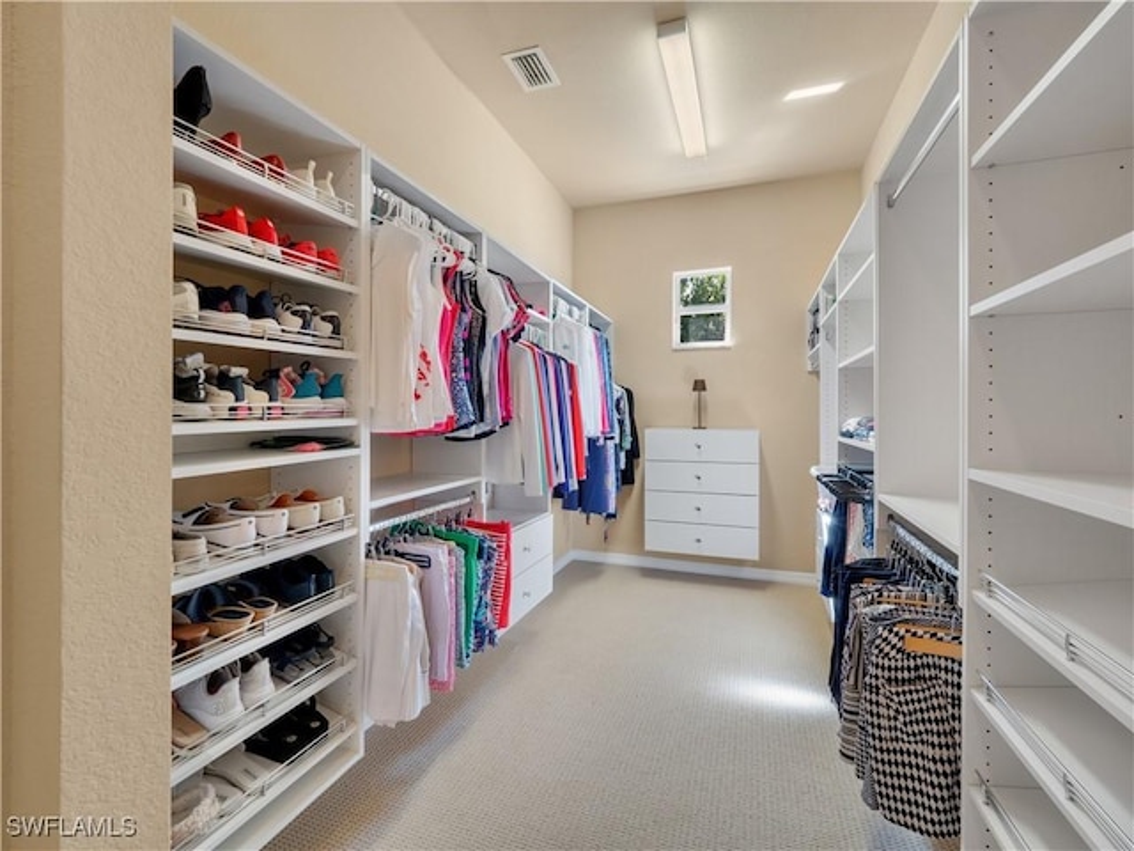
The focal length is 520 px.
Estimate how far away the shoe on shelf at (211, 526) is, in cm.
129.8
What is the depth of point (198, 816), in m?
1.232
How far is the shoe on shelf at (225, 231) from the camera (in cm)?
128.7
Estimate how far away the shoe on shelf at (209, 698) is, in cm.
127.1
